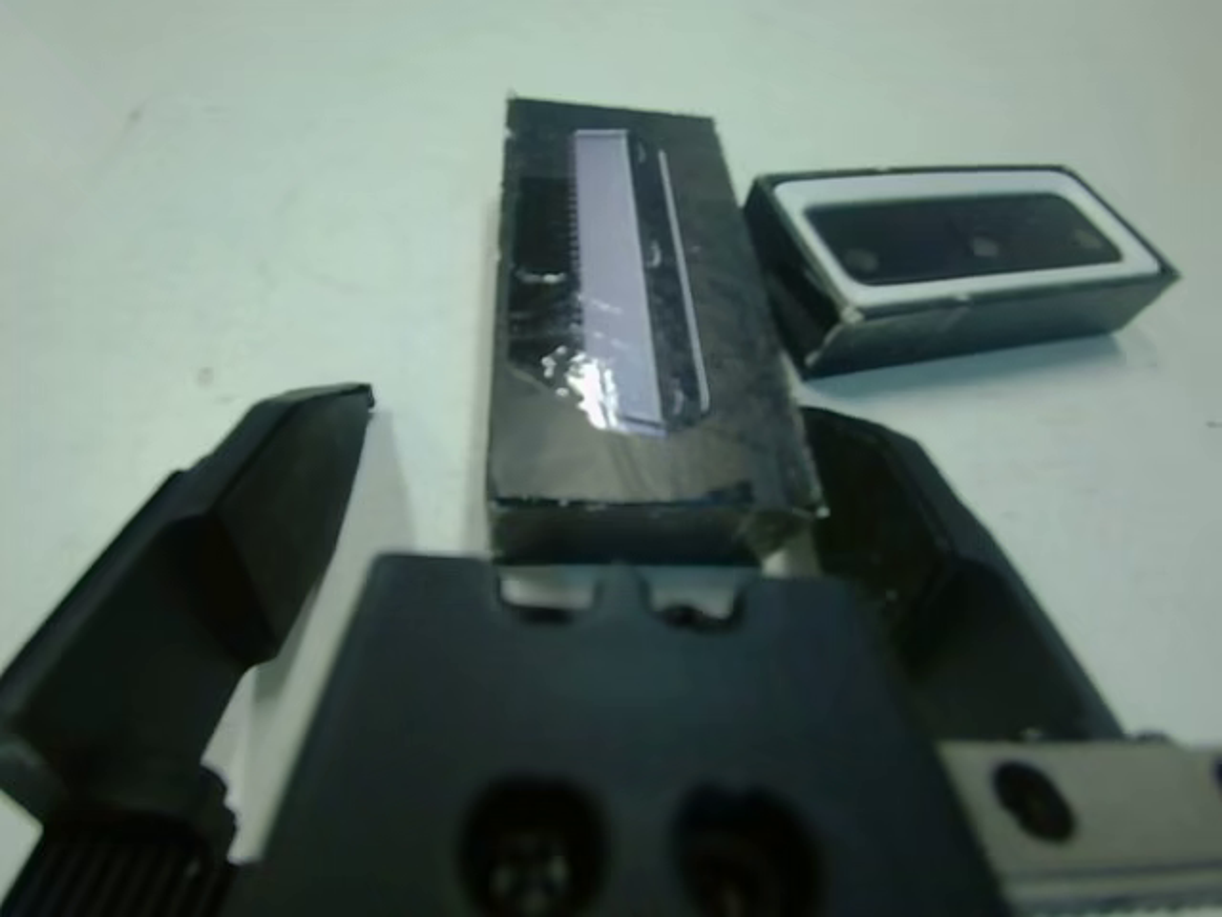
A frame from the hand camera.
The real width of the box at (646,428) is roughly 5.2 cm.
